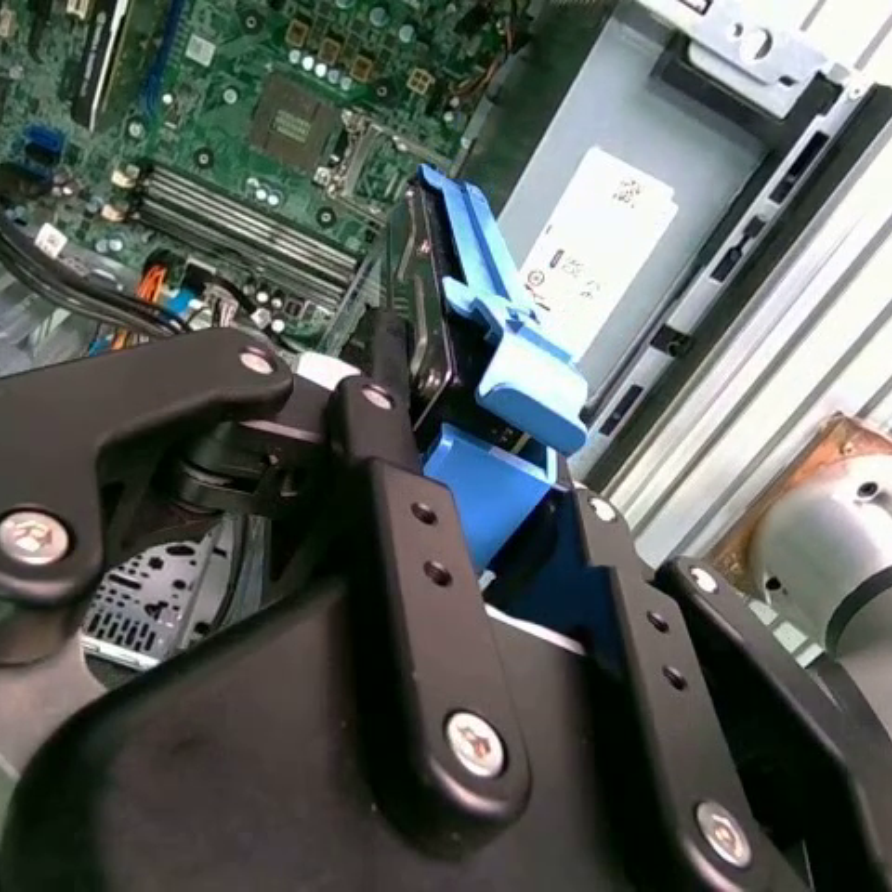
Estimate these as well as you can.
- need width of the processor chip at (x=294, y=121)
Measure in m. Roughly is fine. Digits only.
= 0.04
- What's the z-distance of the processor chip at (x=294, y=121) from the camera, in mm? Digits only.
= 397
